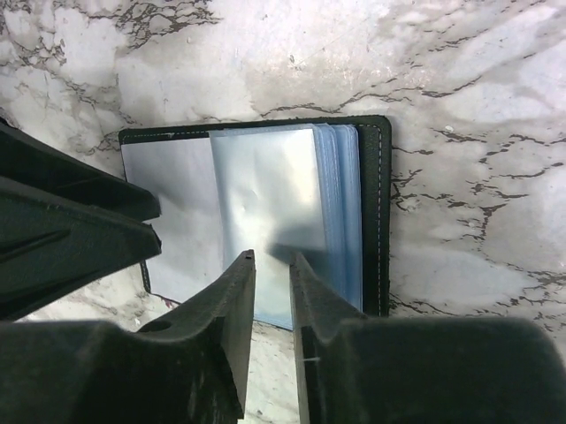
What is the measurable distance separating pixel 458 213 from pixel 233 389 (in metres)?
0.10

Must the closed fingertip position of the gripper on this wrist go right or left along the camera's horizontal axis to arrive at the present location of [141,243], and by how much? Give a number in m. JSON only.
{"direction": "left", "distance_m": 0.057}

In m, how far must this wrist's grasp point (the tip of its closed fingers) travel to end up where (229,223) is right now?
0.04

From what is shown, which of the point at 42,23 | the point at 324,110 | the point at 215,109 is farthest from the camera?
the point at 42,23

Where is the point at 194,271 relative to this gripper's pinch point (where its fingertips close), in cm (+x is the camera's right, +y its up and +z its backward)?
(-4.6, -1.3, -4.6)

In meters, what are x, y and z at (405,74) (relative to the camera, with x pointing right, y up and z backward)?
(0.042, 0.049, -0.121)

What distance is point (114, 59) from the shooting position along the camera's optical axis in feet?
0.63

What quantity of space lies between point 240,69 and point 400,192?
0.286 feet

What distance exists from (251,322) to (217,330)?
0.07 m

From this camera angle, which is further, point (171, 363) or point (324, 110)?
point (324, 110)

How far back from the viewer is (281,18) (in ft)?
0.45

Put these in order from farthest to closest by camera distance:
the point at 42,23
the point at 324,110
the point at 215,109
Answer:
the point at 42,23 → the point at 215,109 → the point at 324,110

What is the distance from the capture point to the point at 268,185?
14.7 cm

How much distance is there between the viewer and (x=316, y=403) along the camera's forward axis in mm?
63

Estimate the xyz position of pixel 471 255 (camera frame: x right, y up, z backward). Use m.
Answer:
(0.069, -0.015, -0.127)

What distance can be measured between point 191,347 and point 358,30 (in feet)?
0.39

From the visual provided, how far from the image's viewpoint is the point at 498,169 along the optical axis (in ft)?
0.38

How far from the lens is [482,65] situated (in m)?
0.11

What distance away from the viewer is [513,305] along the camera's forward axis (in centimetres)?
12.5

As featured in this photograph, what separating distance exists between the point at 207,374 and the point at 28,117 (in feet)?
0.90

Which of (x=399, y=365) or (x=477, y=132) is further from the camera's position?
(x=477, y=132)

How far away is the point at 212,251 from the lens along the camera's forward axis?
185mm

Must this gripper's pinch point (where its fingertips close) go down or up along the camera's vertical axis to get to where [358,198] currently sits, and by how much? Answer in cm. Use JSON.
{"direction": "up", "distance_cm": 2.6}

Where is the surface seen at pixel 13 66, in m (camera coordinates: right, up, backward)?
(-0.194, 0.105, -0.244)

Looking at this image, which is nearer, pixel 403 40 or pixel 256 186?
pixel 403 40

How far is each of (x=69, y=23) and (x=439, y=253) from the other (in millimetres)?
237

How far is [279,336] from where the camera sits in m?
0.19
